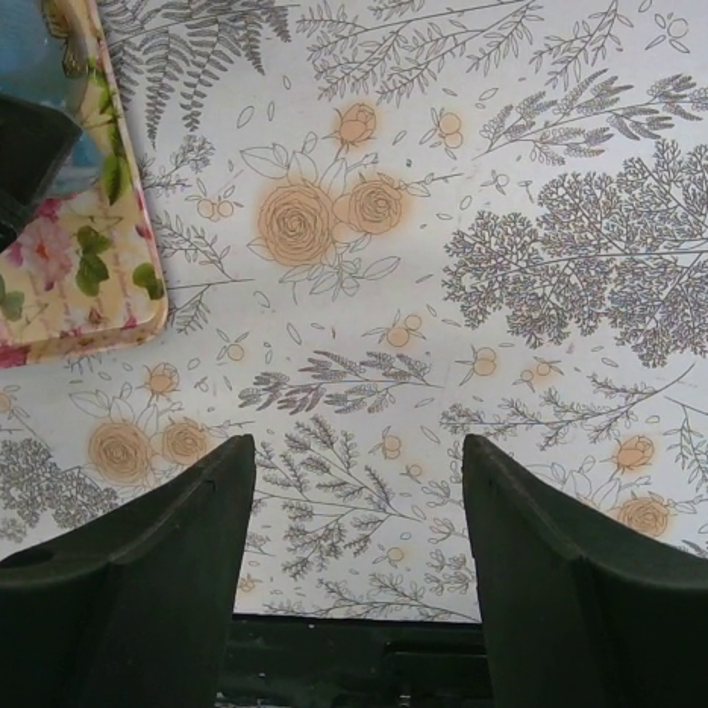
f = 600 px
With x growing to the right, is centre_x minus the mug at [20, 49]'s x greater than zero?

yes

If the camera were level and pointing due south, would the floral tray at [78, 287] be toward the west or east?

east

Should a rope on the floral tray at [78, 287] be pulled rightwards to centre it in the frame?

yes

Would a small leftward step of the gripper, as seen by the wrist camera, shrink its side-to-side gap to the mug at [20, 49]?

yes

